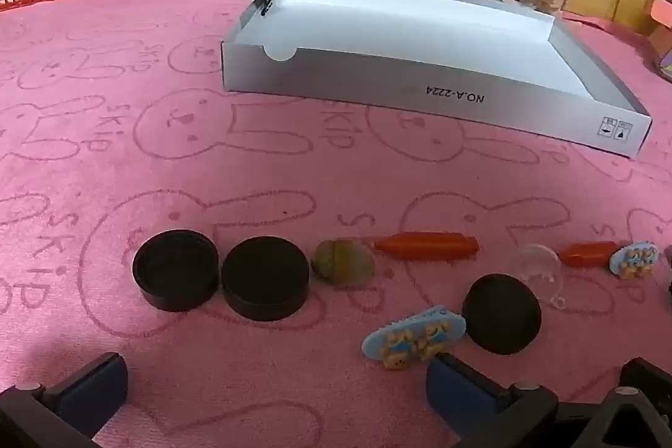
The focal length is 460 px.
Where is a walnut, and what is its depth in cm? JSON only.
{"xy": [343, 262], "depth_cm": 17.5}
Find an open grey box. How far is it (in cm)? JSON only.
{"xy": [431, 97], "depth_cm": 26.4}
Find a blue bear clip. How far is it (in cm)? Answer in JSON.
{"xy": [412, 338], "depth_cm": 15.3}
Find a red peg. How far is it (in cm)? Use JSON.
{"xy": [426, 246], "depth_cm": 18.7}
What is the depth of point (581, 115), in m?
0.246
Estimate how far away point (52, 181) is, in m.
0.228
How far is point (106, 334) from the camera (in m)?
0.166
